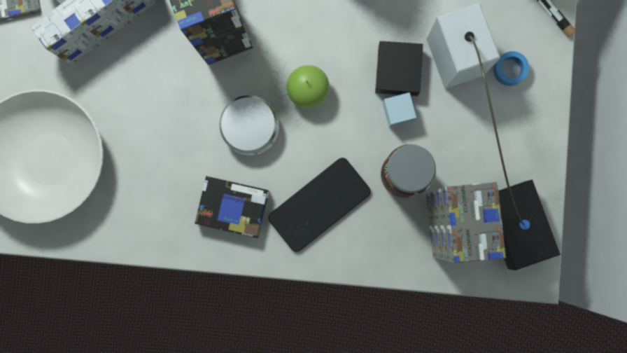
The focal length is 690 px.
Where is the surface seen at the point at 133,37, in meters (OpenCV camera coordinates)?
(-0.273, -0.210, 1.044)

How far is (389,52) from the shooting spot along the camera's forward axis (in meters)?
1.000

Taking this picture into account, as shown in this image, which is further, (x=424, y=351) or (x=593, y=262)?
(x=424, y=351)

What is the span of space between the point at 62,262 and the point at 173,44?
0.959m

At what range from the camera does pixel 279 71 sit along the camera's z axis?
1.033 meters

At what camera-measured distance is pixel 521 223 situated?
0.958m

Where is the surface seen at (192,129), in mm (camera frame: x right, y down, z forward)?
(-182, -71, 1031)

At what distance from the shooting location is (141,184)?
3.369 feet

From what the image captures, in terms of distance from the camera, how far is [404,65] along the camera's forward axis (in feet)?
3.273

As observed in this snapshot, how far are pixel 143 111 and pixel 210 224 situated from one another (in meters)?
0.202

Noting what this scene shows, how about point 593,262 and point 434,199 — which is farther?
point 593,262

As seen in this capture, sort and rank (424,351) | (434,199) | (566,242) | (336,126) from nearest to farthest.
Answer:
(434,199) → (336,126) → (566,242) → (424,351)

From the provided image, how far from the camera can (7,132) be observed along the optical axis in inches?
40.23

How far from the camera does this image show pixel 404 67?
99.7 centimetres

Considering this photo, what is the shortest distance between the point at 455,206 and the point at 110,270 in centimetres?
119.0

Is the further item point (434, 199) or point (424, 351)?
point (424, 351)

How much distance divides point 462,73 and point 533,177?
0.654 feet

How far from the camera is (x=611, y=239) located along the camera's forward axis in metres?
0.997

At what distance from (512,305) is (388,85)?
0.958m

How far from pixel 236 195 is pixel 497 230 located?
37.3 cm

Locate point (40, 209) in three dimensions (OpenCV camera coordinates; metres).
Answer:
(-0.399, 0.048, 1.008)

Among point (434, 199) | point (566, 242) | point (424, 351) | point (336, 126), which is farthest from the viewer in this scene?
point (424, 351)

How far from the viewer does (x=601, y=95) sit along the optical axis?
3.552ft
